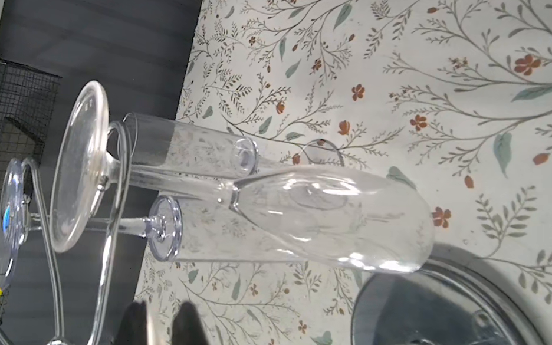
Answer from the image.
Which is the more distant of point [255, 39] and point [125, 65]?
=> Looks like point [125, 65].
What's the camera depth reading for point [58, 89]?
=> I'd say 0.628 meters.
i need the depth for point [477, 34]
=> Estimated at 0.392 meters.
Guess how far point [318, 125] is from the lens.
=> Its depth is about 0.508 meters.
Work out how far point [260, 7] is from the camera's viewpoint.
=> I'd estimate 0.608 meters.
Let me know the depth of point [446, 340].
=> Maybe 0.380 meters.
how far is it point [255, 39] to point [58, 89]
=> About 0.359 meters.
